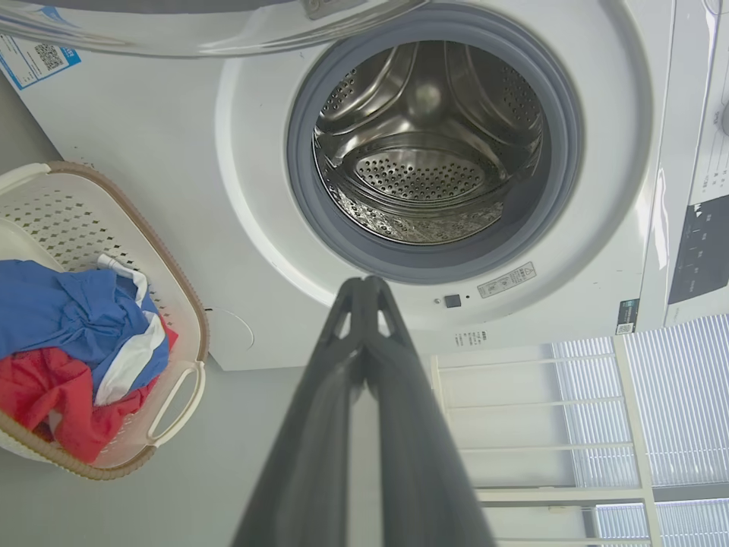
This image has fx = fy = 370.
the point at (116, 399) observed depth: 415mm
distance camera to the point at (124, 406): 429mm
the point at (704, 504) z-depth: 1380mm
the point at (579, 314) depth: 516mm
